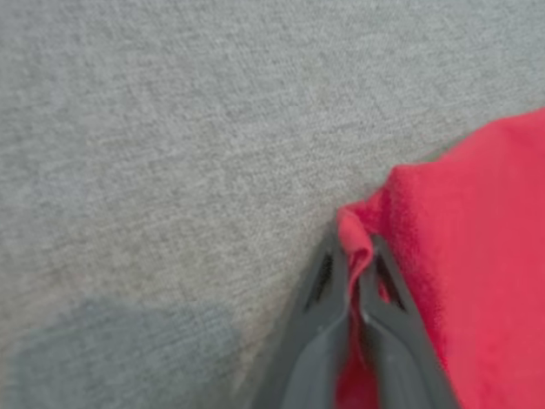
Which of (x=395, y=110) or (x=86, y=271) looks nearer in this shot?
(x=86, y=271)

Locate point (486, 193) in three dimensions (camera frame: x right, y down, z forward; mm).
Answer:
(62, -3, 116)

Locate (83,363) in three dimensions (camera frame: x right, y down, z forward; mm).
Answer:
(-33, 29, 83)

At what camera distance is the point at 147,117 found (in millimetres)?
104

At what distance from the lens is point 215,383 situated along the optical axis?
0.09 metres

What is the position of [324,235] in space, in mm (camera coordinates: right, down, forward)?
(13, 8, 102)

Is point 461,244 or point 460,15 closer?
point 461,244

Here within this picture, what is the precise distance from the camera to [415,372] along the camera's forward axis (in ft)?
0.21

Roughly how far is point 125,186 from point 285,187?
3.4 centimetres

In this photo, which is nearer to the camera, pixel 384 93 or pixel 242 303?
pixel 242 303

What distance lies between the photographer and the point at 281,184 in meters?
0.11

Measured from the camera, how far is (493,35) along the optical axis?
15.6cm

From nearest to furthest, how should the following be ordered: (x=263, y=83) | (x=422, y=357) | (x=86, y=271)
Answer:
1. (x=422, y=357)
2. (x=86, y=271)
3. (x=263, y=83)

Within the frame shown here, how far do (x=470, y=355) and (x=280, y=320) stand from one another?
4.8cm

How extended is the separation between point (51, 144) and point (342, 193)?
64mm

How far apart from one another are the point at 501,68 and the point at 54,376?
0.16 metres

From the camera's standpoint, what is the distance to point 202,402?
3.33 inches

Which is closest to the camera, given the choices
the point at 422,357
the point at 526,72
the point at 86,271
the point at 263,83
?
the point at 422,357

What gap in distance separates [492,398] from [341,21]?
0.12 meters

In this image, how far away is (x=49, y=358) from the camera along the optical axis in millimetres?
82

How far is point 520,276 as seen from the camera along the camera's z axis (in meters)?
0.11

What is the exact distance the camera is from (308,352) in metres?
0.07

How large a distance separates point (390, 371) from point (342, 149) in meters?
0.06
